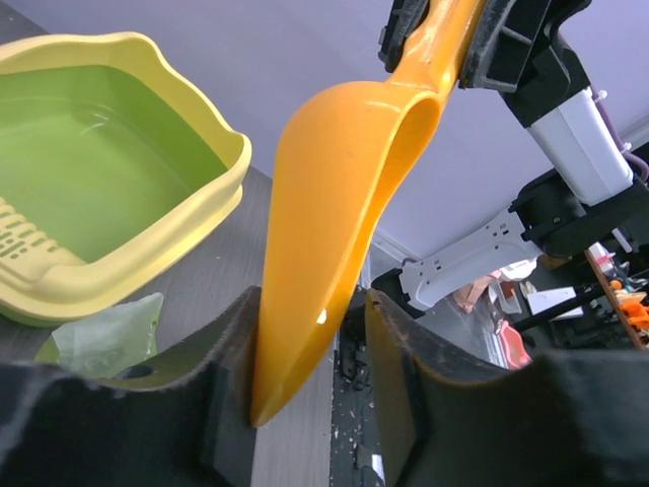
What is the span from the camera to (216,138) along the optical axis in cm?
56.7

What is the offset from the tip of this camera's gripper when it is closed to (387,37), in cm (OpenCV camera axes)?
(3.9, -13.6, 7.4)

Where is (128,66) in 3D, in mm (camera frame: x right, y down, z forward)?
(-269, -245, 539)

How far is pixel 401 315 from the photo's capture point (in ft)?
0.364

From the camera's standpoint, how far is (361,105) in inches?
4.55

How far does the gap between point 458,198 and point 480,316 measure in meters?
0.393

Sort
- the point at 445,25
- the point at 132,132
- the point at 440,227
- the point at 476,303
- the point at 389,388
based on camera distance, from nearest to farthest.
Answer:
the point at 389,388
the point at 445,25
the point at 132,132
the point at 440,227
the point at 476,303

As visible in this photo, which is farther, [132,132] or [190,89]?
[132,132]

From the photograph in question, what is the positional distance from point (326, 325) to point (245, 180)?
67.3 cm

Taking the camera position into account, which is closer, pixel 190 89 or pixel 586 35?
pixel 190 89

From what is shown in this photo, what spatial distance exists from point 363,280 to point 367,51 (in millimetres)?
425

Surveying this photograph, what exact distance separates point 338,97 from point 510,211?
0.475 m

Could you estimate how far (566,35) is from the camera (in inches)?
25.20

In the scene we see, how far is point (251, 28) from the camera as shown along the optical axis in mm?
642

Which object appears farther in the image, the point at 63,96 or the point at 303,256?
the point at 63,96

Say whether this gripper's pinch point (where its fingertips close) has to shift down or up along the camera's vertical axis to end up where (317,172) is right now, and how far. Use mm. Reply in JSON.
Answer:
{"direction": "up", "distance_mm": 38}

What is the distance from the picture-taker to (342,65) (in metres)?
0.678

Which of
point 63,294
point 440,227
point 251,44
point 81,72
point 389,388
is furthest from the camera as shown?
point 440,227

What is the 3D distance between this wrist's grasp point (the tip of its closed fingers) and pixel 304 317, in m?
0.046

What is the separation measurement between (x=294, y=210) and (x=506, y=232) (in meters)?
0.482

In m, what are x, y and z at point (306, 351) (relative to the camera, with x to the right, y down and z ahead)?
(-0.005, 0.028, 0.105)

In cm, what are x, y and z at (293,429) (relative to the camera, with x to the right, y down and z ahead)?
(-4.3, 24.6, 53.0)

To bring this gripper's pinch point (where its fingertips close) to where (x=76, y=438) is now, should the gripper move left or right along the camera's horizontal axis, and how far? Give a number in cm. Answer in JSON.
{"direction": "left", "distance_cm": 1.9}

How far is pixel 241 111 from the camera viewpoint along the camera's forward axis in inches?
29.22

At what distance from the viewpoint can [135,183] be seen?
0.571m

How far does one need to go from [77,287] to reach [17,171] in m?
0.224

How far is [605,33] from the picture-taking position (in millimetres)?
637
